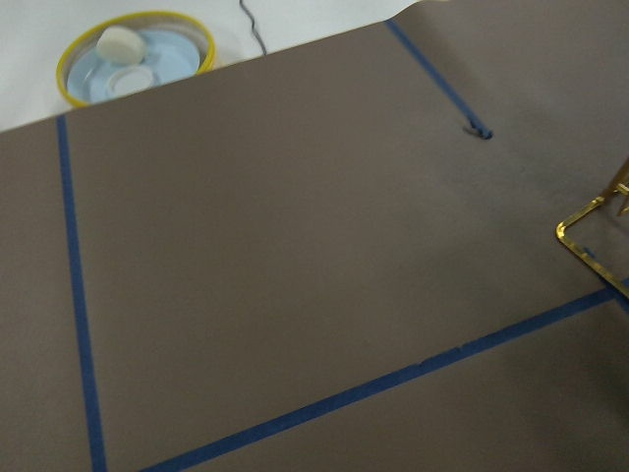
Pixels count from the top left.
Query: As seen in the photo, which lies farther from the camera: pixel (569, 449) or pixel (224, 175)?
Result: Pixel (224, 175) sits farther back.
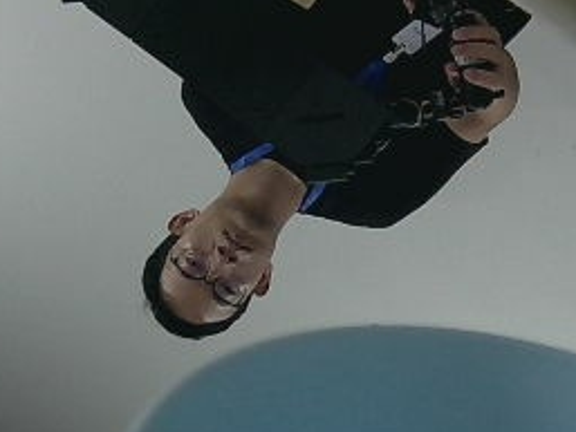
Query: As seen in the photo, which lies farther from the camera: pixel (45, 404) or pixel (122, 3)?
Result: Pixel (45, 404) sits farther back.
